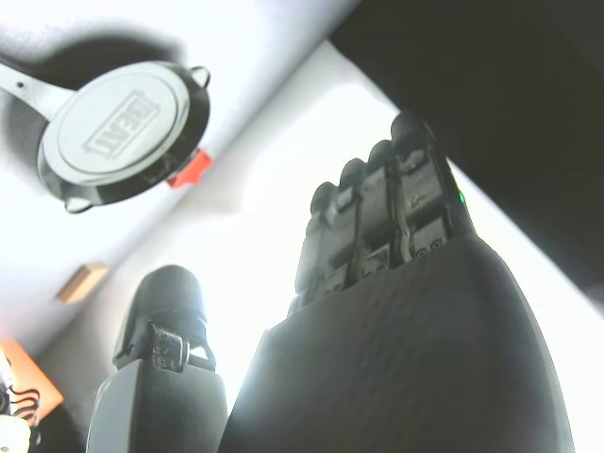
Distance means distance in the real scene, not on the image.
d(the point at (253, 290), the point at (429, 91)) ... 40.9 centimeters
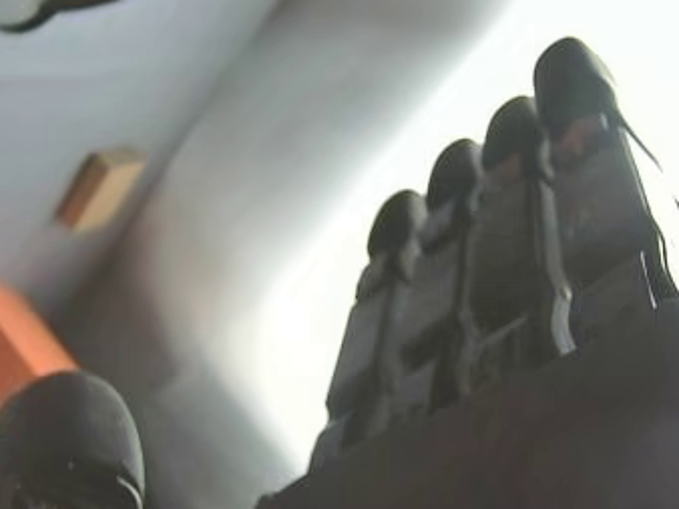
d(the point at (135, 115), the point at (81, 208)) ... 6.8 centimeters
